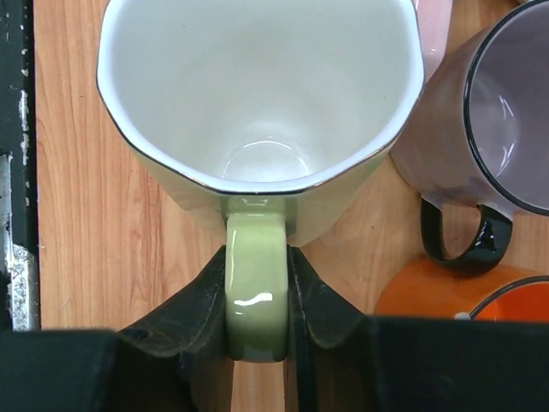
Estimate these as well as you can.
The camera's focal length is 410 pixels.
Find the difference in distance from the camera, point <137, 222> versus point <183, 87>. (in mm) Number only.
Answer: 92
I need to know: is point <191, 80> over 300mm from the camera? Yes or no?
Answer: No.
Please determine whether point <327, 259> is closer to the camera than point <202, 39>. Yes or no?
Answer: No.
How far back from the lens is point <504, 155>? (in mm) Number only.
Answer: 248
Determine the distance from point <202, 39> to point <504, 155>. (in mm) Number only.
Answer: 197
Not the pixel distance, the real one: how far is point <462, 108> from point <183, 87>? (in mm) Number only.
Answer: 108
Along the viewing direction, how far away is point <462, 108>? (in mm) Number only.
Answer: 164
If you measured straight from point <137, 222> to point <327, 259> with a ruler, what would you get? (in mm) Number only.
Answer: 112
